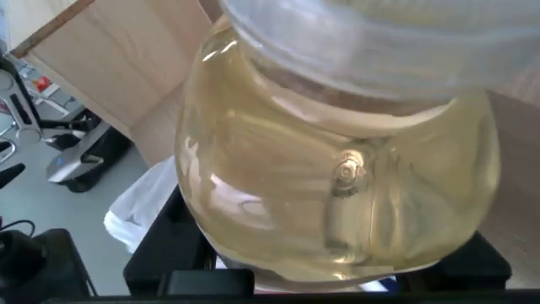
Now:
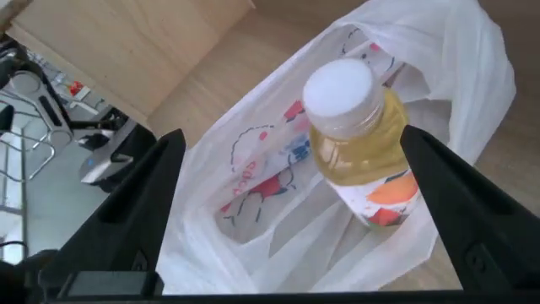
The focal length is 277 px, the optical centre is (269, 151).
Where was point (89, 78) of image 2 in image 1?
[84, 95]
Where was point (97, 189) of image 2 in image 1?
[64, 189]
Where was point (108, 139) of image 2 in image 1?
[79, 140]
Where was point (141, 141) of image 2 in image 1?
[113, 144]
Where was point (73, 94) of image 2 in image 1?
[40, 90]
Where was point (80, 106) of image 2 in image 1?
[47, 104]
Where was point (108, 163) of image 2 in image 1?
[78, 163]
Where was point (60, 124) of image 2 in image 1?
[30, 122]
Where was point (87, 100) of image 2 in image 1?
[55, 97]
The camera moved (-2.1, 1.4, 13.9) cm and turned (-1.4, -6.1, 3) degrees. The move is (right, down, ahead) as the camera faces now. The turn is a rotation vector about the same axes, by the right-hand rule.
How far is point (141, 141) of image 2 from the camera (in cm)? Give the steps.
Same point in image 1: (113, 144)
Lens distortion: small
Corrected for the turn = (113, 144) rotated by (1.4, 6.1, -3) degrees = (149, 145)
Parallax in x = 149 - 141 = 8 px, too small to triangulate
Estimated depth ~ 154.3 cm
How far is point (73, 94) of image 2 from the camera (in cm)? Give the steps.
Same point in image 1: (40, 90)
Lens distortion: small
Corrected for the turn = (40, 90) rotated by (1.4, 6.1, -3) degrees = (82, 98)
Parallax in x = 82 - 73 = 9 px, too small to triangulate
Estimated depth ~ 223.8 cm
